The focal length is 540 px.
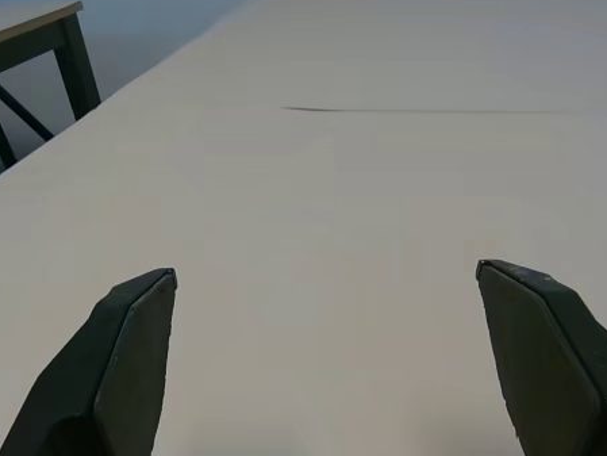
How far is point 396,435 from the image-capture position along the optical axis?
17.7 centimetres

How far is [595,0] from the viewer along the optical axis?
75.0 centimetres

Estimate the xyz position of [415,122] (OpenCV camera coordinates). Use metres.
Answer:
(0.087, -0.082, 0.424)

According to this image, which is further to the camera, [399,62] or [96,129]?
[399,62]

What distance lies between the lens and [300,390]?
19.6 centimetres

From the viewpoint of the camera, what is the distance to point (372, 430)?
0.179m

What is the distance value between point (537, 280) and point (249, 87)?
0.468m

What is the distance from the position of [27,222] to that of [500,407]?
282 millimetres

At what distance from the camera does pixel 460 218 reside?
29.6 centimetres

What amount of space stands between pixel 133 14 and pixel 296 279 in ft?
4.792

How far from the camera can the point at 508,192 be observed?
0.316 m

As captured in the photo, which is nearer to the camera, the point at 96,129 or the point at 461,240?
the point at 461,240

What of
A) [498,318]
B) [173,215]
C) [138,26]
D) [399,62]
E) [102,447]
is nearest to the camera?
[102,447]

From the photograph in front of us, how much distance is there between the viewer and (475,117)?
422mm

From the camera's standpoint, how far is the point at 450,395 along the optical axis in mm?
190

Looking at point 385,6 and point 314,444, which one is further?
point 385,6

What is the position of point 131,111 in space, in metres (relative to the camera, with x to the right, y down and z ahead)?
(-0.159, -0.107, 0.497)

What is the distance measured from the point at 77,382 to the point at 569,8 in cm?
80.9

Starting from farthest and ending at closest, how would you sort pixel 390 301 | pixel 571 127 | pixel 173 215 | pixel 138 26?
pixel 138 26
pixel 571 127
pixel 173 215
pixel 390 301

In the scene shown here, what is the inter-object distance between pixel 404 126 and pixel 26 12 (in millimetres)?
983

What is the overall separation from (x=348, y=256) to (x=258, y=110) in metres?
0.241

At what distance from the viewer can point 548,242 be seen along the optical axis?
0.270m

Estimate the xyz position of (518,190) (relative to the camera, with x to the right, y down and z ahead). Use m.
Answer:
(0.126, -0.022, 0.318)
